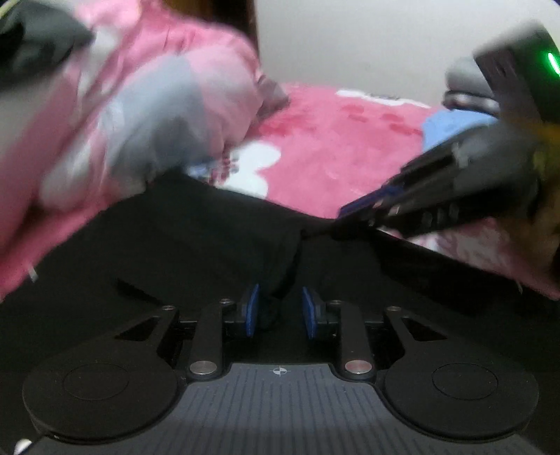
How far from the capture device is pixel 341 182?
0.276 metres

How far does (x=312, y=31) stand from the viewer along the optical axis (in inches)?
48.48

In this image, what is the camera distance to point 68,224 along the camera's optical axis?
0.245 metres

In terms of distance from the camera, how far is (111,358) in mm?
56

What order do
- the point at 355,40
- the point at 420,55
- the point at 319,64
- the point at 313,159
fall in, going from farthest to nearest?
the point at 319,64
the point at 355,40
the point at 420,55
the point at 313,159

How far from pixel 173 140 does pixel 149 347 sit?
0.262 meters

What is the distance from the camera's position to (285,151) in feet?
1.147

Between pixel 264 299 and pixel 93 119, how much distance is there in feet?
0.976

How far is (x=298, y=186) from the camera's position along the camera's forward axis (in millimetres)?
274

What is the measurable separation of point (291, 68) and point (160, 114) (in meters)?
1.574

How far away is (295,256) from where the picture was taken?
17.8 centimetres

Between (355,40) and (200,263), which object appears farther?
(355,40)

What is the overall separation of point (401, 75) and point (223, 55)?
1200 mm

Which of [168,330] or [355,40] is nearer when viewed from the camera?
[168,330]

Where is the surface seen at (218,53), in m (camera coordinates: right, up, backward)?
(-0.089, 0.250, -0.301)

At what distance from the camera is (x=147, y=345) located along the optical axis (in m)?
0.064

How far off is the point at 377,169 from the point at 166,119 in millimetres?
255

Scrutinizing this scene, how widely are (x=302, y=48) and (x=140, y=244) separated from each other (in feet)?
5.415

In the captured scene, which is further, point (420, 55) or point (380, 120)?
point (420, 55)

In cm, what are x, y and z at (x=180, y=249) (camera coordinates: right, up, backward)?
(-7.8, -1.5, -19.1)

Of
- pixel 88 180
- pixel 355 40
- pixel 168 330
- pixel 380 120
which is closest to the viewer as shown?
pixel 168 330

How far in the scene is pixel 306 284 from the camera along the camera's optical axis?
165 millimetres

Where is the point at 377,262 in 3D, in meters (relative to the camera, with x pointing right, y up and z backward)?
(0.066, -0.022, -0.171)
